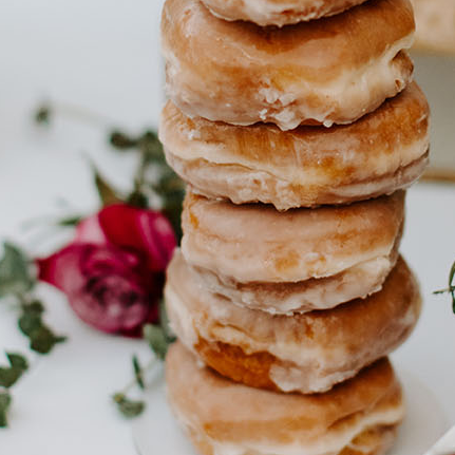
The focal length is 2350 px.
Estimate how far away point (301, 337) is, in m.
0.909
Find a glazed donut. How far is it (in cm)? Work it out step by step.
Pixel: (300, 154)
Opposite edges: (170, 160), (425, 150)
Size in the image = sqrt((425 - 170)^2 + (160 - 150)^2) = 255 px
Physical size ≈ 9.6 cm
Distance = focal length * physical size / size in the image = 2350 * 9.6 / 255 = 88.5 cm
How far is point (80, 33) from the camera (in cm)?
130.2
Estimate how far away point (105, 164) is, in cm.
117.0
